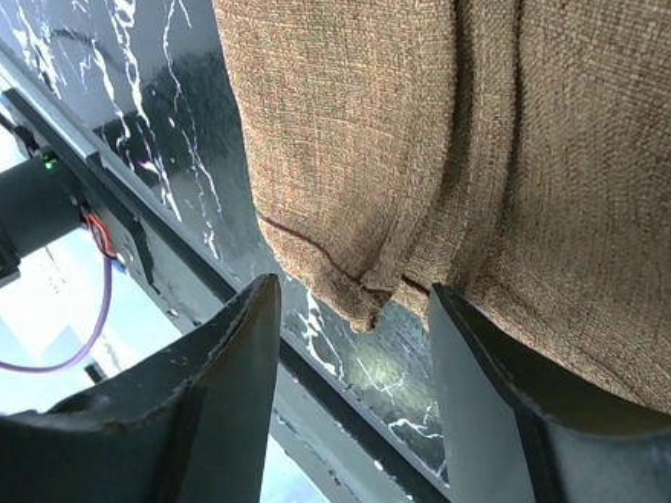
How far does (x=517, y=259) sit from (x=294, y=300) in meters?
0.15

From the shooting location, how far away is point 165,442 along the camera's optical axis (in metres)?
0.07

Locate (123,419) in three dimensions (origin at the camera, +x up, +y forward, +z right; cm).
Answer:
(-1.8, 6.6, -2.3)

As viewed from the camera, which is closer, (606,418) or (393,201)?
(606,418)

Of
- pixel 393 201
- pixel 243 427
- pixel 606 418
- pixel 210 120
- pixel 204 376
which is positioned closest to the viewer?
pixel 606 418

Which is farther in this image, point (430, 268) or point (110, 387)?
point (430, 268)

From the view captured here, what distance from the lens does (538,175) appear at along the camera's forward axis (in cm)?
11.8

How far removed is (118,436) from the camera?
0.05 meters

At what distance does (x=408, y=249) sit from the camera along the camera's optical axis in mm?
155

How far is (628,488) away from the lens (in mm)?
47

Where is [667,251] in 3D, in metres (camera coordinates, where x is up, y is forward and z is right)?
(0.000, 0.103, 0.059)

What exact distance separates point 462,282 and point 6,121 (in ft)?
1.51

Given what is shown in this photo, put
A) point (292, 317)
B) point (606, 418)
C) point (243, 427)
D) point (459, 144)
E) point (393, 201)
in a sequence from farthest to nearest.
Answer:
point (292, 317) → point (393, 201) → point (459, 144) → point (243, 427) → point (606, 418)

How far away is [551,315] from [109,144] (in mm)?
306

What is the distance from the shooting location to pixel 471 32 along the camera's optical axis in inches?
4.21

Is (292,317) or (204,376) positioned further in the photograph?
(292,317)

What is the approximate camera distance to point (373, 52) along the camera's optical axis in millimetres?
123

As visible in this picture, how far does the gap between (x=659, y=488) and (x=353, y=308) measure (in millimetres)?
142

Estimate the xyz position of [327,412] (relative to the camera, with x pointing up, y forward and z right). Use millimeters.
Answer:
(-85, 322, -4)

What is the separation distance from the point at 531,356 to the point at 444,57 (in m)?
0.06

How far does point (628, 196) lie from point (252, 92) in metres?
0.09

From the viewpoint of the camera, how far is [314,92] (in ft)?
0.46

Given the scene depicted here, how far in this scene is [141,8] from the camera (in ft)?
0.76
